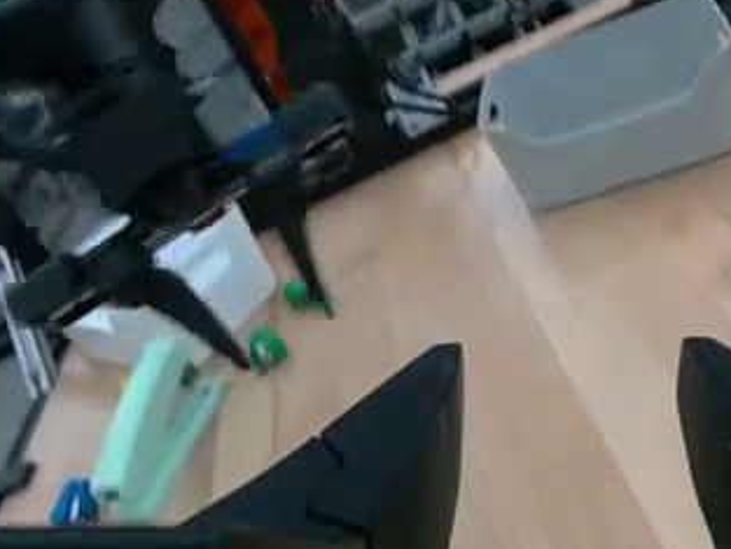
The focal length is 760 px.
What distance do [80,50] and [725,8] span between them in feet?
1.91

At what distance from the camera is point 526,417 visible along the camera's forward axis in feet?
1.37

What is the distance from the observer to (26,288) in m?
0.38

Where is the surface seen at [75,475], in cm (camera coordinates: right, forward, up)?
(-20.7, 60.4, -14.6)

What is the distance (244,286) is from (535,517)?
1.201ft

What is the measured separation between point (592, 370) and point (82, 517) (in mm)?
348

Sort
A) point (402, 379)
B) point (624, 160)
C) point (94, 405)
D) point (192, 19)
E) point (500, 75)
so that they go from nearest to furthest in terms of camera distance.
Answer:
point (402, 379), point (624, 160), point (500, 75), point (94, 405), point (192, 19)

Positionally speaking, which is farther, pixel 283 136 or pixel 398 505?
pixel 283 136

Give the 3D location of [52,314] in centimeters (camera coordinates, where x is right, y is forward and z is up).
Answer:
(-14.2, 38.0, -1.8)

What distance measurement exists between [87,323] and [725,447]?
638 millimetres

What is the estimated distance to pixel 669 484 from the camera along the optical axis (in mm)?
337

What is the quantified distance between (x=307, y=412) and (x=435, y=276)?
0.14 m

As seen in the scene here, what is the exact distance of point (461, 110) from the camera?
775 mm

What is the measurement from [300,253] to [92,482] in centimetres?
23.1

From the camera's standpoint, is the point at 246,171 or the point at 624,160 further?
the point at 624,160

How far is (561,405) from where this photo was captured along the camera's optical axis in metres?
0.41

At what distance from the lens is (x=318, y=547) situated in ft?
0.16

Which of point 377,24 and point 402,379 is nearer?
point 402,379

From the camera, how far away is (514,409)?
0.43 m

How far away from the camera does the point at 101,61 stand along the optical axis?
1.234 feet

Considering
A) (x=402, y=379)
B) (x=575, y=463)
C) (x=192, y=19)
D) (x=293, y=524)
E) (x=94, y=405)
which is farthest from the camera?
(x=192, y=19)

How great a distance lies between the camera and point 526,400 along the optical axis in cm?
42.8

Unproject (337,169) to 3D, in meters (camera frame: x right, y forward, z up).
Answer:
(-0.026, 0.793, 0.109)
